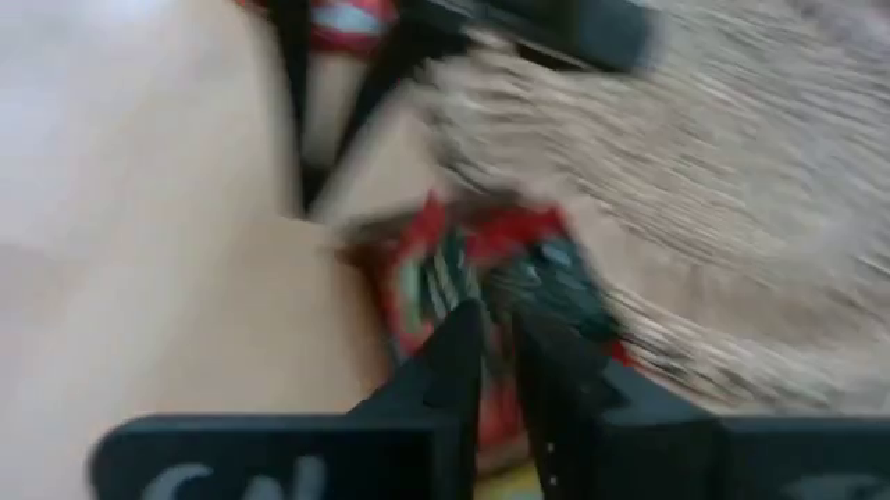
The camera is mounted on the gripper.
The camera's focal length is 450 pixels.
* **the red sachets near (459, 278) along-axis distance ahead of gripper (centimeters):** 4.3
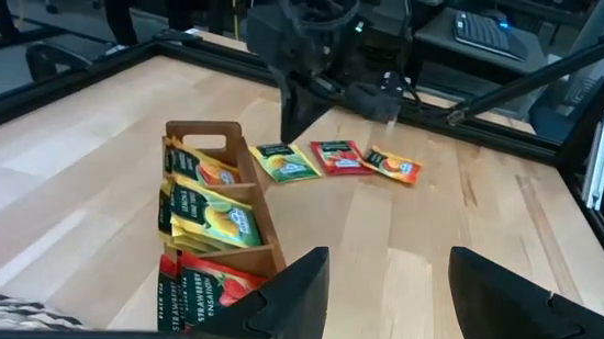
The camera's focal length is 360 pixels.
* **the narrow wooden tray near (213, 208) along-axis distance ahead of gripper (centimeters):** 16.3
